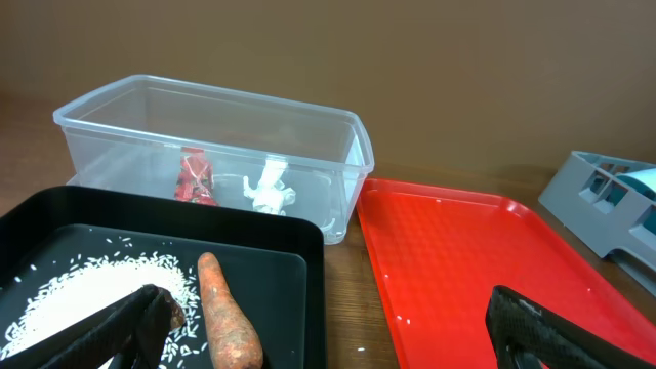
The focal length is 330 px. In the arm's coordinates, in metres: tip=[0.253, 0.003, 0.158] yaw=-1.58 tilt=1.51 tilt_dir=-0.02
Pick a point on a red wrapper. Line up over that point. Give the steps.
Red wrapper: at (195, 177)
Going straight down, the gripper lands: below the image
Gap right in the image ≈ -0.116 m
Gap up in the image ≈ 0.231 m
Image right, in the arm's axes = (cos(yaw), sin(yaw)) = (cos(-1.58), sin(-1.58)) = (-0.009, -1.000)
Image up, in the arm's axes = (-sin(yaw), cos(yaw)) = (1.000, -0.009)
Move = gap right × image right + gap up × image up = -0.116 × (-0.009, -1.000) + 0.231 × (1.000, -0.009) = (0.232, 0.114) m
New position = tip + move = (0.253, 0.003) + (0.232, 0.114) = (0.485, 0.117) m
Distance to move = √(0.232² + 0.114²) = 0.258 m
Lined up before the move (within 0.02 m)? 0.258 ≥ 0.02, so no
